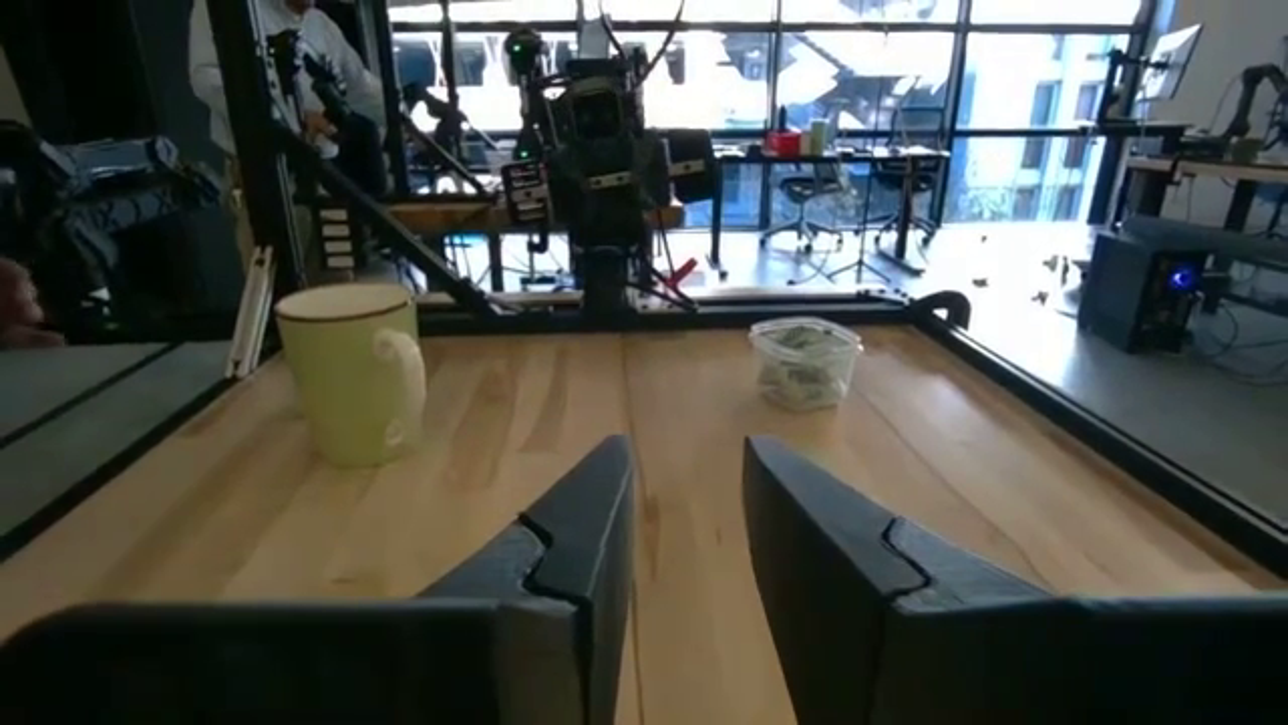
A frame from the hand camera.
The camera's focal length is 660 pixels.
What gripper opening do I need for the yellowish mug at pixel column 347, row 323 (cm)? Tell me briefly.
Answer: Somewhere near 8.7 centimetres.
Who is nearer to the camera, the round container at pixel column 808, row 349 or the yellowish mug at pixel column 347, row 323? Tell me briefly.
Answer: The yellowish mug is nearer the lens.
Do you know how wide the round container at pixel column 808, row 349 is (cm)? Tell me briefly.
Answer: roughly 7.7 centimetres
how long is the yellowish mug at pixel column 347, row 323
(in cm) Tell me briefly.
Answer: Looks like 13.2 centimetres.
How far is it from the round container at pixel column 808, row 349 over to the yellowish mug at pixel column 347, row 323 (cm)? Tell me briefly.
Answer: It comes to 35.6 centimetres.
